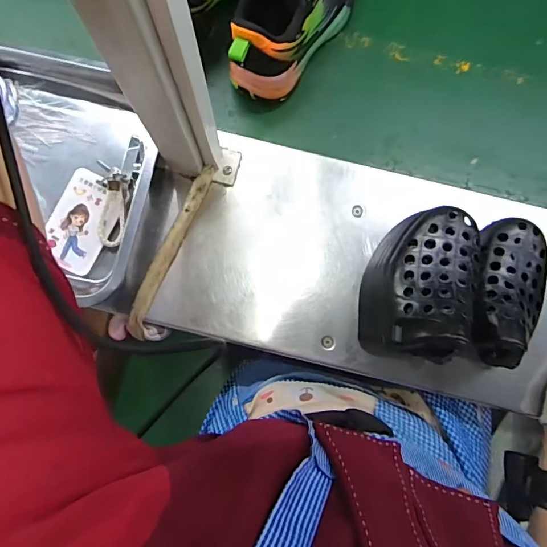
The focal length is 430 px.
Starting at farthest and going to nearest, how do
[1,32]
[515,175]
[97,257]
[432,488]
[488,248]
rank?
[1,32] → [515,175] → [97,257] → [488,248] → [432,488]

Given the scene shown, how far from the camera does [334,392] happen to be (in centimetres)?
49.3

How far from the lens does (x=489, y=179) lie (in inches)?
21.00

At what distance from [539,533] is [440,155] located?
0.427 m

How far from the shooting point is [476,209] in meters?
0.496

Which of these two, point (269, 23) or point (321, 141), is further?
point (321, 141)

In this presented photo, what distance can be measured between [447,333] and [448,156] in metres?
0.277

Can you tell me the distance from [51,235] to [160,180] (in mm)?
135

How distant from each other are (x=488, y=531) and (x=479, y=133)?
0.456 meters

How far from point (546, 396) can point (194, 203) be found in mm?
441

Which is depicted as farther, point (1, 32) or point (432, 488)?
point (1, 32)

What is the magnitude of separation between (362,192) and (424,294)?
16.4 cm

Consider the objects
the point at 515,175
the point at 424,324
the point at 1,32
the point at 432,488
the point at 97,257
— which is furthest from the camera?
the point at 1,32

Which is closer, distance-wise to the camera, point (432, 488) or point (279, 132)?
point (432, 488)

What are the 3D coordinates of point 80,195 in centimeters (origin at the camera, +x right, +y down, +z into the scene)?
(-21.7, -8.8, 48.4)

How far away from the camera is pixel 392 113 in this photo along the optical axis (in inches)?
21.09

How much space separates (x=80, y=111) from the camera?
50.9cm

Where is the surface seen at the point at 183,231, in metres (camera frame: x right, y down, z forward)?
(-0.102, -0.048, 0.489)

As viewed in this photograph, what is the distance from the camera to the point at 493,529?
25.8cm

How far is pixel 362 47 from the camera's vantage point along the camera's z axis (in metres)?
0.555

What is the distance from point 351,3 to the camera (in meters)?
0.544

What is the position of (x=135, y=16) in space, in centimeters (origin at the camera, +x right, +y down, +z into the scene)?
(-7.8, -14.5, 24.3)

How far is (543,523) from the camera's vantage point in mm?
427
